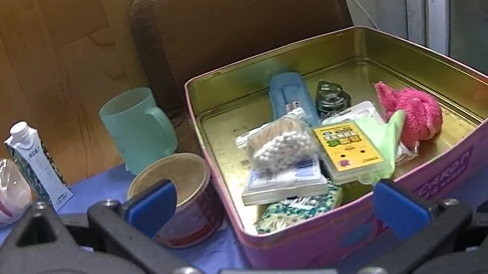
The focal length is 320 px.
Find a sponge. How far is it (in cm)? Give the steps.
Pixel: (296, 209)
Endpoints: (255, 225), (341, 192)
Span in the image = sqrt((341 - 255)^2 + (225 - 192)^2) = 92 px
Physical span ≈ 8.0 cm
Distance = focal length * physical span / span in the image = 320 * 8.0 / 92 = 27.8 cm
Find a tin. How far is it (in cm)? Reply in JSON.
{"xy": [357, 234], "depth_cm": 21.7}
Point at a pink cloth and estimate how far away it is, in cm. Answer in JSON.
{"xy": [409, 115], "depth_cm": 30.8}
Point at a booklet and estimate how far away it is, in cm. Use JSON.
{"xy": [283, 186], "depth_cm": 26.9}
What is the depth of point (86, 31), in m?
0.391
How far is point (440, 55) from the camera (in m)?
0.355
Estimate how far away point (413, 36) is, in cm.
60.6
